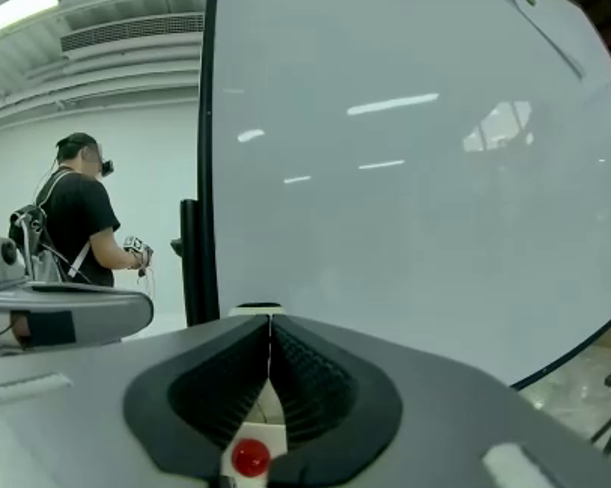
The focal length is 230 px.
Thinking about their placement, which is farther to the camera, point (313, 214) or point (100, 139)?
point (100, 139)

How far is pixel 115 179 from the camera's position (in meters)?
1.743

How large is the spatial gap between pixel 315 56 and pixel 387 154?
0.540 ft

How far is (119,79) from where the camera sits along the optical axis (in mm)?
1276

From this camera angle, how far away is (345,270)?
26.2 cm

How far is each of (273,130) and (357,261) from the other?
0.602 feet

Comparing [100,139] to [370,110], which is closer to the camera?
[370,110]

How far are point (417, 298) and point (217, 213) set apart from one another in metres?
0.256

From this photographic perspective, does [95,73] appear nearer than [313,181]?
No

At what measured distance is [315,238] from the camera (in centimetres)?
25.8

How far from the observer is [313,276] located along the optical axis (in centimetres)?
26.0

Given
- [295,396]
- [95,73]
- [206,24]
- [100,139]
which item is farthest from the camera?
[100,139]

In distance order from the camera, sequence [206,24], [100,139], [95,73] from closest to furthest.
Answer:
1. [206,24]
2. [95,73]
3. [100,139]

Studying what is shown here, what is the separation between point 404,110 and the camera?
0.254 metres

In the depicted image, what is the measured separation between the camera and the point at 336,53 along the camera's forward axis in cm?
24.5

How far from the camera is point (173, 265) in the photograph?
201.9 centimetres

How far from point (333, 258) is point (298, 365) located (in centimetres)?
17.3

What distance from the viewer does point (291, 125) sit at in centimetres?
24.9

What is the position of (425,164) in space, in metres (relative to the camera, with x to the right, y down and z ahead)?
(0.150, -0.092, 0.259)

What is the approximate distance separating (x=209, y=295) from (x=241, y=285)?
0.129ft

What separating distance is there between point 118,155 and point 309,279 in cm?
254.7

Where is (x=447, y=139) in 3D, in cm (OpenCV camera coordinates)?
(19.0, -12.8, 25.8)

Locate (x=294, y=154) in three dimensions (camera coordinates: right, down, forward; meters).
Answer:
(-0.012, -0.104, 0.251)
